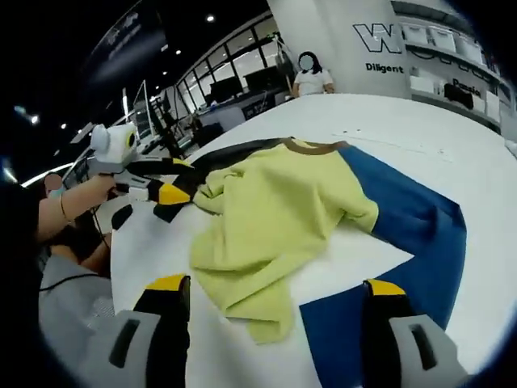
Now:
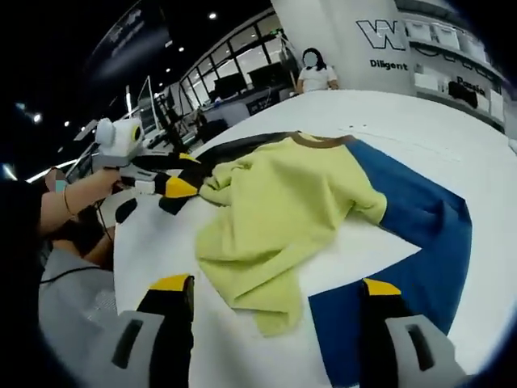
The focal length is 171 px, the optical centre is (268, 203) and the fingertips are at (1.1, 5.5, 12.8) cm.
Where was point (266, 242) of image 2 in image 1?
[259, 252]
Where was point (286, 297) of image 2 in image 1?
[278, 306]
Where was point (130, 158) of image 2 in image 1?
[124, 165]
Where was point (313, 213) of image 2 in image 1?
[304, 222]
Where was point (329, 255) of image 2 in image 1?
[320, 264]
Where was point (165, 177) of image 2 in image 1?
[158, 184]
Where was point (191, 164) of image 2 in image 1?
[186, 169]
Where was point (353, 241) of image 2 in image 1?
[345, 249]
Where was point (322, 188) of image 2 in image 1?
[313, 198]
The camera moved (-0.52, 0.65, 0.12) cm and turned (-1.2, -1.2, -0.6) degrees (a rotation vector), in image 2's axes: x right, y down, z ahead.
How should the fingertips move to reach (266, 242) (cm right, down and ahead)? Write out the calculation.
In image 1: (259, 252)
Lens distortion: small
Corrected for the turn = (259, 252) rotated by (1.2, 1.2, 0.6) degrees = (262, 248)
Disparity in y = 248 - 242 = 6 px, too small to triangulate
Depth by eye ≈ 16.6 cm
Right of the camera = (x - centre x) * depth / focal length = (266 - 268) * 16.6 / 171 = -0.2 cm
Down from the camera = (y - centre y) * depth / focal length = (242 - 203) * 16.6 / 171 = 3.8 cm
Offset = (right, down, depth) - fingertips = (-0.2, 3.8, 16.6) - (1.1, 5.5, 12.8) = (-1.3, -1.7, 3.8) cm
Between the fingers? no
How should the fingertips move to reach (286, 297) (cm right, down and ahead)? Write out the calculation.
In image 1: (278, 306)
Lens distortion: too large to triangulate
Depth by eye ≈ 12.5 cm
Right of the camera ≈ 1.5 cm
Down from the camera ≈ 7.7 cm
Offset = (right, down, depth) - fingertips = (1.5, 7.7, 12.5) - (1.1, 5.5, 12.8) = (0.4, 2.2, -0.3) cm
Between the fingers? no
